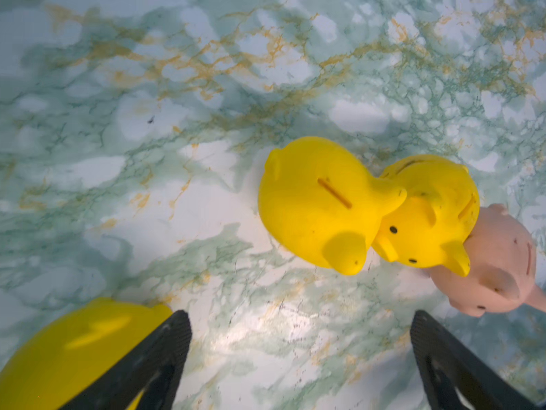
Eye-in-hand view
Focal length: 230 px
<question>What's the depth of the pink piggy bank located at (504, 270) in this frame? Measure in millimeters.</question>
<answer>That's 211 mm.</answer>
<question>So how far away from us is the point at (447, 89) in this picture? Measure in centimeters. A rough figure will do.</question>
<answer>Its depth is about 30 cm.</answer>
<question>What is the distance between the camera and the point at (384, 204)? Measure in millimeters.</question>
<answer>About 166 mm from the camera.</answer>
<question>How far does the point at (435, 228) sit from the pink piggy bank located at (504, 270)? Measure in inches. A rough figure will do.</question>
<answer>About 4 in apart.</answer>
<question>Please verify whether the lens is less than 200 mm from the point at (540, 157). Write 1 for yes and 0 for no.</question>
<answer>0</answer>
